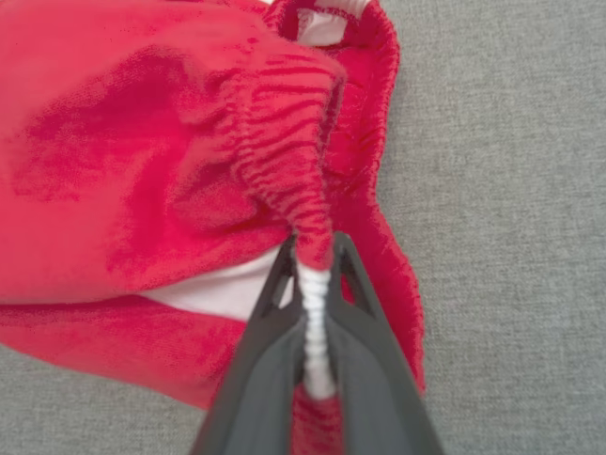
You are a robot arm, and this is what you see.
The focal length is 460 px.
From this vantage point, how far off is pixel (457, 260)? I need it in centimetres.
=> approximately 15.9 centimetres
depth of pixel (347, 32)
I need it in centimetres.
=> approximately 18.1 centimetres
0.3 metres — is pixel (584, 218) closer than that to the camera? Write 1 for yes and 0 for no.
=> 1
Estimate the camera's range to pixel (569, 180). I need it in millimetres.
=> approximately 160 millimetres
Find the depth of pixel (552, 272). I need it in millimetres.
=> approximately 152 millimetres
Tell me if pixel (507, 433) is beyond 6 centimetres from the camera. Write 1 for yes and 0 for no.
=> 1
